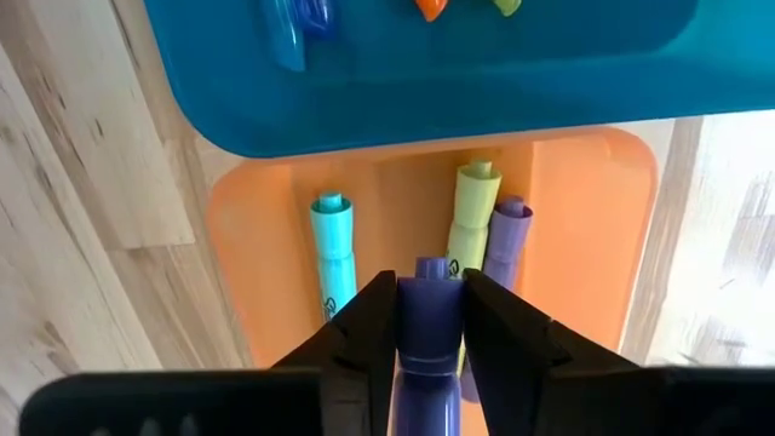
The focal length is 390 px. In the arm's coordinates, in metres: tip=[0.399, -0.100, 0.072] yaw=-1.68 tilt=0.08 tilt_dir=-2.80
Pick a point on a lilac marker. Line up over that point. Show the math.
Lilac marker: pixel (509, 248)
Going straight down, the gripper lands at: (434, 283)
Gap right in the picture ≈ 0.042 m
Gap up in the picture ≈ -0.025 m, after correcting for the viewing angle (in raw pixels, the point is above the landing spot)
Picture right, in the arm's axes = (cos(yaw), sin(yaw)) = (cos(-1.68), sin(-1.68)) = (-0.109, -0.994)
Picture up, in the arm's axes = (-sin(yaw), cos(yaw)) = (0.994, -0.109)
Move = gap right × picture right + gap up × picture up = 0.042 × (-0.109, -0.994) + (-0.025) × (0.994, -0.109) = (-0.029, -0.039) m
Target = tip + move = (0.399, -0.100) + (-0.029, -0.039) = (0.370, -0.139) m
Distance to move = √((-0.029)² + (-0.039)²) = 0.049 m
Lined up before the move (within 0.02 m)? 0.049 ≥ 0.02, so no
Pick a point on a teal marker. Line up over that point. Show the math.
Teal marker: pixel (332, 254)
Going straight down, the gripper lands at: (434, 283)
Gap right in the picture ≈ -0.037 m
Gap up in the picture ≈ -0.029 m, after correcting for the viewing angle (in raw pixels, the point is above the landing spot)
Picture right, in the arm's axes = (cos(yaw), sin(yaw)) = (cos(-1.68), sin(-1.68)) = (-0.109, -0.994)
Picture up, in the arm's axes = (-sin(yaw), cos(yaw)) = (0.994, -0.109)
Move = gap right × picture right + gap up × picture up = -0.037 × (-0.109, -0.994) + (-0.029) × (0.994, -0.109) = (-0.025, 0.040) m
Target = tip + move = (0.399, -0.100) + (-0.025, 0.040) = (0.374, -0.060) m
Distance to move = √((-0.025)² + 0.040²) = 0.047 m
Lined up before the move (within 0.02 m)? 0.047 ≥ 0.02, so no
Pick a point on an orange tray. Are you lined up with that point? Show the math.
Orange tray: pixel (569, 218)
Going straight down, the gripper lands at: (434, 283)
Gap right in the picture ≈ 0.077 m
Gap up in the picture ≈ -0.019 m, after correcting for the viewing angle (in raw pixels, the point is above the landing spot)
Picture right, in the arm's axes = (cos(yaw), sin(yaw)) = (cos(-1.68), sin(-1.68)) = (-0.109, -0.994)
Picture up, in the arm's axes = (-sin(yaw), cos(yaw)) = (0.994, -0.109)
Move = gap right × picture right + gap up × picture up = 0.077 × (-0.109, -0.994) + (-0.019) × (0.994, -0.109) = (-0.027, -0.074) m
Target = tip + move = (0.399, -0.100) + (-0.027, -0.074) = (0.372, -0.174) m
Distance to move = √((-0.027)² + (-0.074)²) = 0.079 m
Lined up (within 0.02 m)? 0.079 ≥ 0.02, so no
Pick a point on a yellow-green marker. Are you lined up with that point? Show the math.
Yellow-green marker: pixel (472, 224)
Going straight down, the gripper lands at: (434, 283)
Gap right in the picture ≈ 0.025 m
Gap up in the picture ≈ -0.013 m, after correcting for the viewing angle (in raw pixels, the point is above the landing spot)
Picture right, in the arm's axes = (cos(yaw), sin(yaw)) = (cos(-1.68), sin(-1.68)) = (-0.109, -0.994)
Picture up, in the arm's axes = (-sin(yaw), cos(yaw)) = (0.994, -0.109)
Move = gap right × picture right + gap up × picture up = 0.025 × (-0.109, -0.994) + (-0.013) × (0.994, -0.109) = (-0.016, -0.023) m
Target = tip + move = (0.399, -0.100) + (-0.016, -0.023) = (0.383, -0.123) m
Distance to move = √((-0.016)² + (-0.023)²) = 0.028 m
Lined up (within 0.02 m)? 0.028 ≥ 0.02, so no
